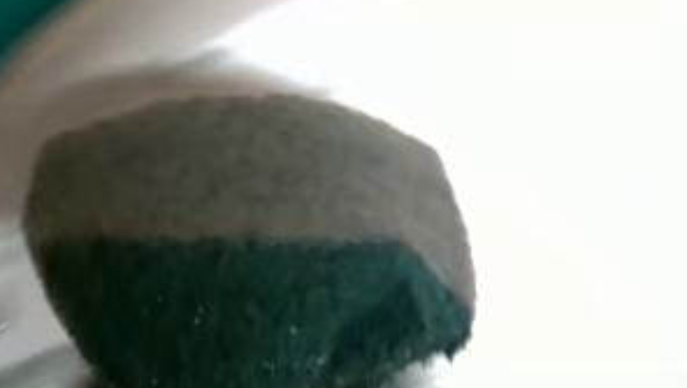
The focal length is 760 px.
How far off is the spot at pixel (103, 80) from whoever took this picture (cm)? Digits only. 10.8
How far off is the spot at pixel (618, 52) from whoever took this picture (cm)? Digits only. 12.9
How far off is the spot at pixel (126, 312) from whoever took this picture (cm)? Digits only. 7.3
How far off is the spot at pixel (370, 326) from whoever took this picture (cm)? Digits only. 8.4
